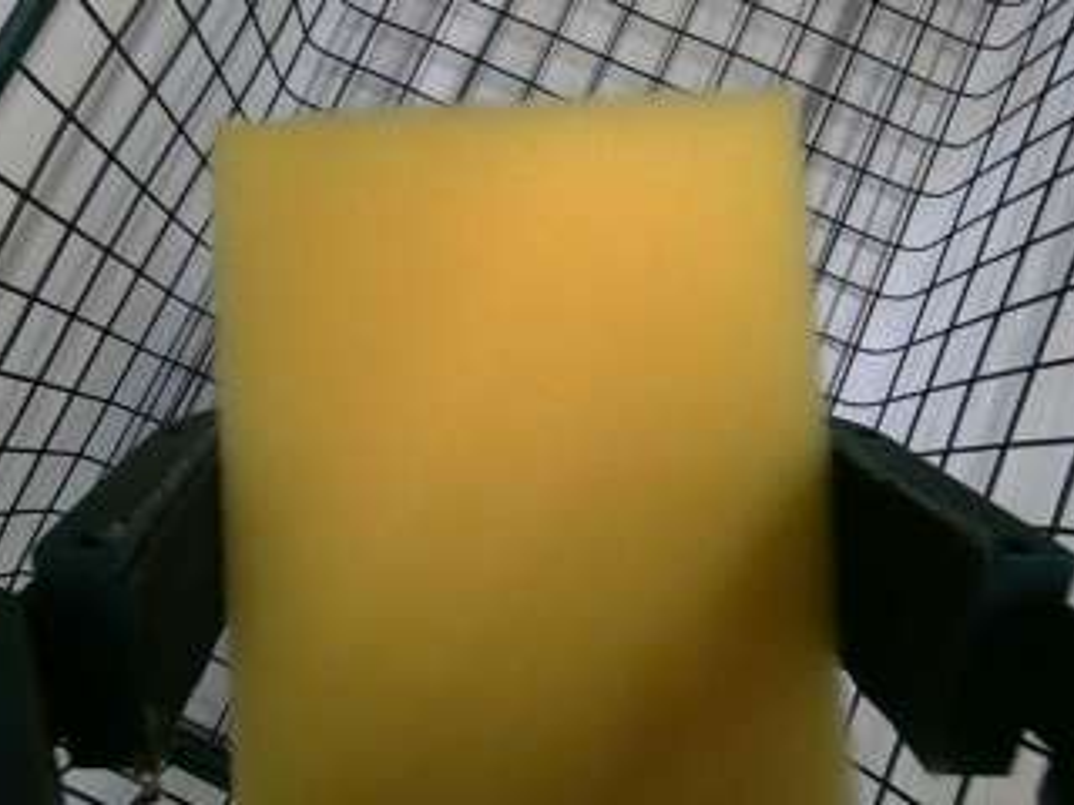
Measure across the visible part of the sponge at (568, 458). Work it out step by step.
Real span ≈ 6.8 cm
Opposite edges: (221, 475), (825, 447)
Apparent span = √((825 - 221)² + (475 - 447)²) = 605 px
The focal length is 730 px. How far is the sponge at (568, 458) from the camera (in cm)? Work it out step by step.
Distance = focal length × real span / apparent span = 730 × 6.8 / 605 = 8.2 cm
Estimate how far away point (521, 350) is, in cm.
8.0
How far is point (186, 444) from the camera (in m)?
0.09
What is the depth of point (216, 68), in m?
0.13
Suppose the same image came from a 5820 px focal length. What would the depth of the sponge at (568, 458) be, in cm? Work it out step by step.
Distance = focal length × real span / apparent span = 5820 × 6.8 / 605 = 65.4 cm
